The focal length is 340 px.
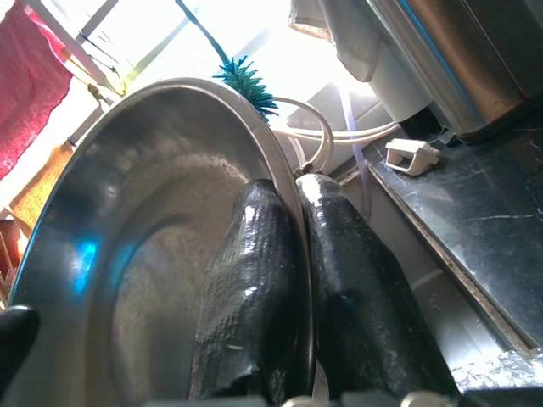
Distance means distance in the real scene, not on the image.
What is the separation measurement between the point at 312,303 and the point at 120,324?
157 millimetres

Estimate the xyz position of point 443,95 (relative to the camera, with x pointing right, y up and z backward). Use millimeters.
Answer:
(155, 90, -295)

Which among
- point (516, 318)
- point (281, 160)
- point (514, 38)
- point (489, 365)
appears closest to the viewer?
point (281, 160)

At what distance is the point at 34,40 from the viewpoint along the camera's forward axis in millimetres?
542

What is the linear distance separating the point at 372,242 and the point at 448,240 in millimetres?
174

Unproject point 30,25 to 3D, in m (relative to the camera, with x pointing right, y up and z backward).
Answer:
(-0.382, 0.276, -0.537)

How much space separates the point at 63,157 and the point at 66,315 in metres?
0.505

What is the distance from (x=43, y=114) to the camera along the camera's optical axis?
580 millimetres

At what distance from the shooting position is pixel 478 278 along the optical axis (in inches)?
6.60

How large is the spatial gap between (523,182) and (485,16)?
0.138 meters

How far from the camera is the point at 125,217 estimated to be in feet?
0.651

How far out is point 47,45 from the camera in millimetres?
540

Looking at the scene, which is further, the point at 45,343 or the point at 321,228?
the point at 45,343

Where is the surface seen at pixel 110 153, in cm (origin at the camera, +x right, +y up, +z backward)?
(-8.8, 2.5, -18.6)

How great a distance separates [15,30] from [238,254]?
0.690 meters

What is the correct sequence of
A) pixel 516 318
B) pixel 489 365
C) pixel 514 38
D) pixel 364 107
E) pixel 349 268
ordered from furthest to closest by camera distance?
pixel 364 107
pixel 514 38
pixel 516 318
pixel 489 365
pixel 349 268

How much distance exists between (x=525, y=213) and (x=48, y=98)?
66.7 centimetres

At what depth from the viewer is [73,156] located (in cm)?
18.7

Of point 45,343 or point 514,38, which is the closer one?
point 45,343

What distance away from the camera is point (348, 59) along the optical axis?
1.227 ft

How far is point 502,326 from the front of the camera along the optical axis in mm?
144

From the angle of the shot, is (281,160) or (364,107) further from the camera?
(364,107)

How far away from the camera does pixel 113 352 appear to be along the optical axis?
18.0 cm
